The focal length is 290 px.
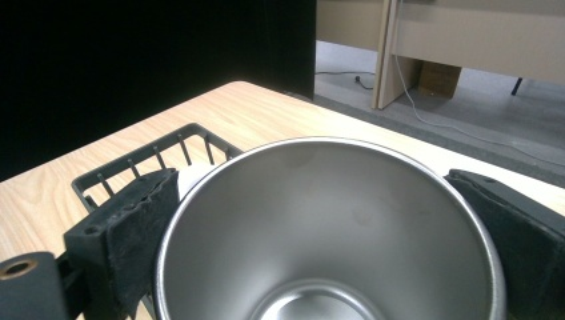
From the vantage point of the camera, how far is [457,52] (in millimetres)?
1326

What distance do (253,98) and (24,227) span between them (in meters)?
0.345

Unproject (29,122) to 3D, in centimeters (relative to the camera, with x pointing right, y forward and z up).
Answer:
(-73.9, 84.3, 11.1)

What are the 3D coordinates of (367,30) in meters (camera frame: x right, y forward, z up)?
(0.463, 1.570, 0.706)

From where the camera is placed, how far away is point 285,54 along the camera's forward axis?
1439 mm

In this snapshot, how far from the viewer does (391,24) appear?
56.38 inches

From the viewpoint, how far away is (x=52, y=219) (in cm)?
30.4

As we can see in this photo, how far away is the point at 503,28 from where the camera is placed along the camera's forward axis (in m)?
1.176

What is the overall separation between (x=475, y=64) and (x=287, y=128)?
130.4 cm

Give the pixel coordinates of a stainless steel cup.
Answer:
(333, 226)

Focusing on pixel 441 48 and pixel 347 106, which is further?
pixel 347 106

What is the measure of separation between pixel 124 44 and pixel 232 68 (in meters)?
0.485

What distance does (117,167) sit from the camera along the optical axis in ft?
0.643

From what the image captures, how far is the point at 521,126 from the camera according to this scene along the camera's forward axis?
1.529 metres

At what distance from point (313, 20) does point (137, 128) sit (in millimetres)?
1070

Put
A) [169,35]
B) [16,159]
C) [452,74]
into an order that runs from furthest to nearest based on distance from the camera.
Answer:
[452,74] → [169,35] → [16,159]

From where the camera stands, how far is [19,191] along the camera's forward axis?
34.5 centimetres

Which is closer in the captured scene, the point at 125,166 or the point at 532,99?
the point at 125,166
